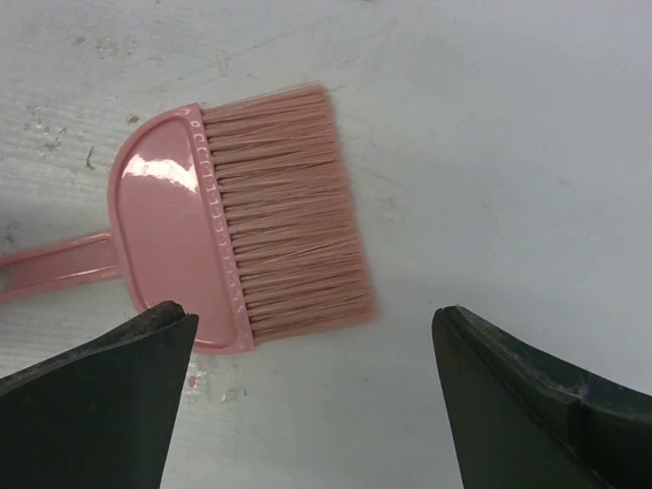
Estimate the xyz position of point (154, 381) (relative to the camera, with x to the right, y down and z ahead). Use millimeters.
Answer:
(-40, 32, 115)

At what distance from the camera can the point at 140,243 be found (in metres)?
0.240

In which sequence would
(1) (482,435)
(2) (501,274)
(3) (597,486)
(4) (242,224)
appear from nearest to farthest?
(3) (597,486)
(1) (482,435)
(4) (242,224)
(2) (501,274)

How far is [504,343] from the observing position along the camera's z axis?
0.347ft

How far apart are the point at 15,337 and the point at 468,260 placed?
0.227 metres

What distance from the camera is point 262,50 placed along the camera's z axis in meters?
0.248

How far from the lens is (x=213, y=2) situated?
0.245m

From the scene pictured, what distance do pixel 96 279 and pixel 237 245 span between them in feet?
0.229

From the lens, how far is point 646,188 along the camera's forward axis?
270mm

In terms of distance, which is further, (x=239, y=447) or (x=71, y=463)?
(x=239, y=447)

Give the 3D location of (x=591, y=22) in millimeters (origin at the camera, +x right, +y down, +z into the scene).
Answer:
(142, -118, 266)

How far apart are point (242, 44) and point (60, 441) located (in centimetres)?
21.6

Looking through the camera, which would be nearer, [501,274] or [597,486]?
[597,486]

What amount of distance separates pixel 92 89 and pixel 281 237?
0.116 metres

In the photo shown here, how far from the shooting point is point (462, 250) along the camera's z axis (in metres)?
0.259

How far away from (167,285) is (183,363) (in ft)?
0.355

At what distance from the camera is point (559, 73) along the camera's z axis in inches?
10.41

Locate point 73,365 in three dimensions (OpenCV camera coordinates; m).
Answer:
(-0.047, 0.022, 0.090)

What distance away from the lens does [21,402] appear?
0.234 ft

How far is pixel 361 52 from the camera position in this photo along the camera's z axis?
25.3 centimetres

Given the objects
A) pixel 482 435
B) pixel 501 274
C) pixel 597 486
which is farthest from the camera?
pixel 501 274

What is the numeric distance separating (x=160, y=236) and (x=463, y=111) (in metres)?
0.166

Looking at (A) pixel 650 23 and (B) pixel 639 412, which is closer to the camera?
(B) pixel 639 412
